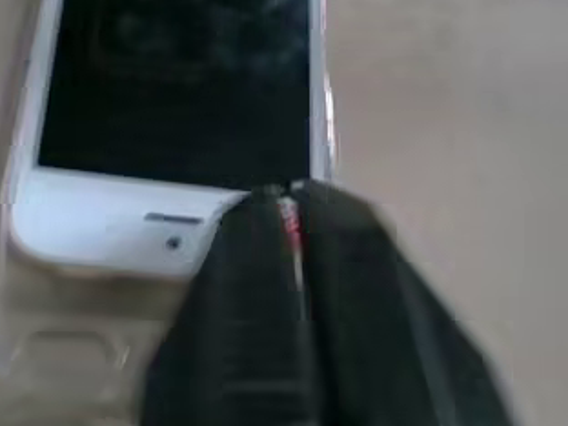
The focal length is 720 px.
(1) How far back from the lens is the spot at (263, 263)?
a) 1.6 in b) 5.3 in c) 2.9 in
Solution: c) 2.9 in
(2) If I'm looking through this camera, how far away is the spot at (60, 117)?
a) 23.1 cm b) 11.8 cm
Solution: b) 11.8 cm
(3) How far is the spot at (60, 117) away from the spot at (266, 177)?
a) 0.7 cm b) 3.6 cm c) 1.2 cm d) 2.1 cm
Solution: b) 3.6 cm
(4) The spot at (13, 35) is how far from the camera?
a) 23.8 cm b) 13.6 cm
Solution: b) 13.6 cm
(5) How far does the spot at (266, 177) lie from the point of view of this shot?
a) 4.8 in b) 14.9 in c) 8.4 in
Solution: a) 4.8 in
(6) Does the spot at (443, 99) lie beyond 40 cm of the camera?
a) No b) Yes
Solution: a) No
